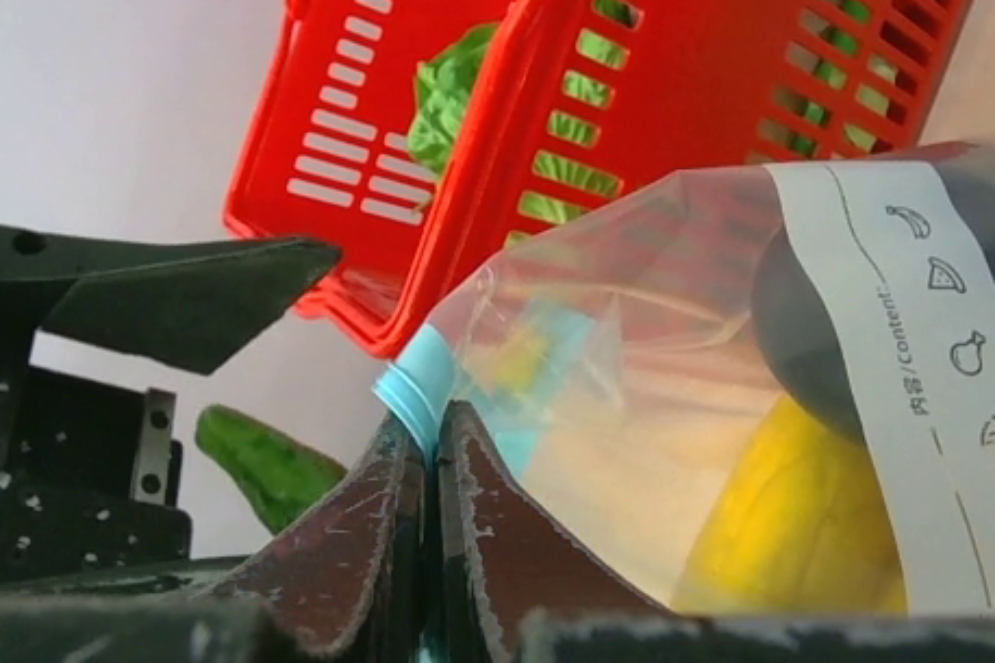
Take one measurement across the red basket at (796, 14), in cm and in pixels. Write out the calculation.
Actual span ≈ 37.4 cm
Edge pixels: (276, 57), (946, 57)
Span in pixels = 946 − 276 = 670 px
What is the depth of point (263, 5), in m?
0.762
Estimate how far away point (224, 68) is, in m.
0.759
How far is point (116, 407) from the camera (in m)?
0.275
